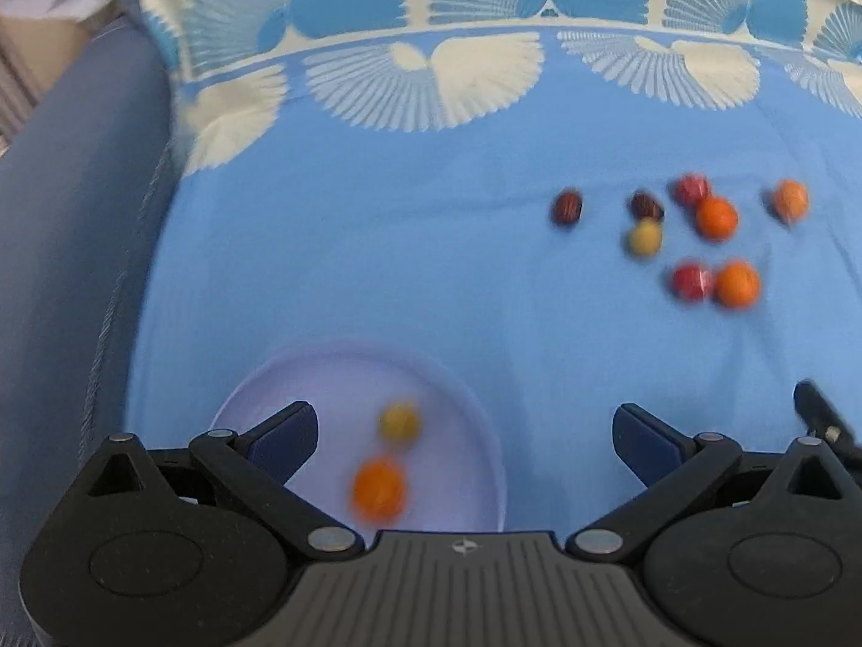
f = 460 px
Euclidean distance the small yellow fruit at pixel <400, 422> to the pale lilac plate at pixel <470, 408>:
4 centimeters
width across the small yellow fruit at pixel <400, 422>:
3 centimeters
